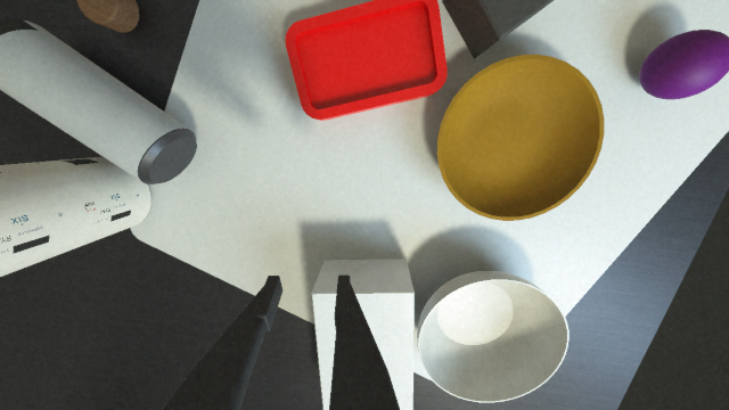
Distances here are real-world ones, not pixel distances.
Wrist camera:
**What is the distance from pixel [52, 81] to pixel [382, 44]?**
Around 22.4cm.

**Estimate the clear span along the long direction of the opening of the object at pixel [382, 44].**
Around 9.8cm.

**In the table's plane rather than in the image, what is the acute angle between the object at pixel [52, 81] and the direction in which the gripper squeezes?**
Around 36 degrees.

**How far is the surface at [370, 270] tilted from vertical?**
Around 0 degrees.

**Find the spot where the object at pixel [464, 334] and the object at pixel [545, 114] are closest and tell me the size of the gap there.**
Around 4.3cm.

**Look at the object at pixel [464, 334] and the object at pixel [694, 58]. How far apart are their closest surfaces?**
Around 16.1cm.

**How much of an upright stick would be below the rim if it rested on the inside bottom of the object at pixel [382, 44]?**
Around 0.8cm.

